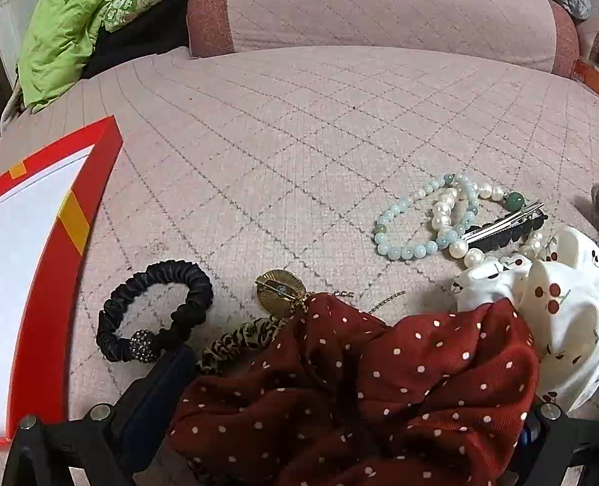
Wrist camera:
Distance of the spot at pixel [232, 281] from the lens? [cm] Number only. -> 13.2
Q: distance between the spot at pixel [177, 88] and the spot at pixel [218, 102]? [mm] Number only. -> 109
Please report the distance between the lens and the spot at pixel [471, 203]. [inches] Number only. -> 5.4
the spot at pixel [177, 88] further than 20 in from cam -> no
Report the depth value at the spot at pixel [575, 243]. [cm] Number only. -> 8.3
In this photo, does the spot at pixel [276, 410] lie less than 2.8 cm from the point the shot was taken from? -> no
